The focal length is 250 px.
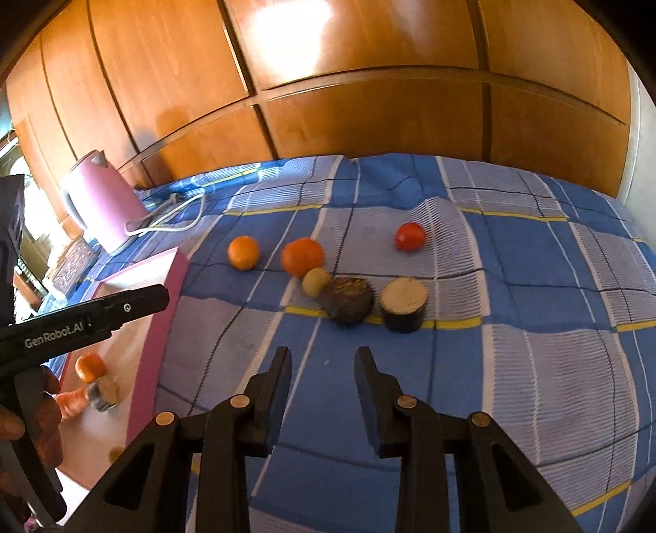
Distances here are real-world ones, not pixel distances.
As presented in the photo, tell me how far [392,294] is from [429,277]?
56 mm

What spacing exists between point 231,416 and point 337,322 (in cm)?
13.8

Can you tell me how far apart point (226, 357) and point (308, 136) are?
1.255 ft

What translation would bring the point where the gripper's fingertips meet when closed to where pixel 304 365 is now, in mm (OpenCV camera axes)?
(-15, 22, 51)

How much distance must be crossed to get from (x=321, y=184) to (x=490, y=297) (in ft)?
0.843

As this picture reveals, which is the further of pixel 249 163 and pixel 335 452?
pixel 249 163

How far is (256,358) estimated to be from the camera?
191 millimetres

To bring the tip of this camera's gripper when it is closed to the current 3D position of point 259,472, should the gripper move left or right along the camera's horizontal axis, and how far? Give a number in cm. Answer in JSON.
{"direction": "left", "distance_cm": 4.1}

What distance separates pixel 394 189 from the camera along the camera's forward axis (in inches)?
11.86

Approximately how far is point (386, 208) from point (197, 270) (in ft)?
0.801

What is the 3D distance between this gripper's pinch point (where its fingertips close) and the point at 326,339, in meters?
0.063

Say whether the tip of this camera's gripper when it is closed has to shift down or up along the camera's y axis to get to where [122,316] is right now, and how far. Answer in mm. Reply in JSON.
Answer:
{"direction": "up", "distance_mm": 19}

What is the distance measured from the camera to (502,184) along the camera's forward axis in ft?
0.857

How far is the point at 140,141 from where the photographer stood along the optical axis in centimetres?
43.2

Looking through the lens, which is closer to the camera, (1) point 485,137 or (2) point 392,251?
(2) point 392,251

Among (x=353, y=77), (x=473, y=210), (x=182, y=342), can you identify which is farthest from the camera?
(x=353, y=77)

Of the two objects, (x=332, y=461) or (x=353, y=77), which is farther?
(x=353, y=77)

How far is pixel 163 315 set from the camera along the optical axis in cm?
22.4

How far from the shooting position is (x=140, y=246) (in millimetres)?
403

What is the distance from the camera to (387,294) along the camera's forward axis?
0.178 meters

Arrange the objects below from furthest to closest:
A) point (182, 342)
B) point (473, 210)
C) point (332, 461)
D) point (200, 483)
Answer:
point (473, 210) > point (182, 342) > point (332, 461) > point (200, 483)

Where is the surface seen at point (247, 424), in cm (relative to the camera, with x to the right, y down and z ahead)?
(-2.4, 4.4, 6.9)

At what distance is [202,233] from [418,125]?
15.05 inches

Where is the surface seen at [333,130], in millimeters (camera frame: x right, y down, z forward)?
(19, -265, 372)

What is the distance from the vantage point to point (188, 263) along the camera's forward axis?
0.301 meters

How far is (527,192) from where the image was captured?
242 millimetres

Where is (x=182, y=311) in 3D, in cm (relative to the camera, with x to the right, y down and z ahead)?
(-15.3, 2.8, 24.5)
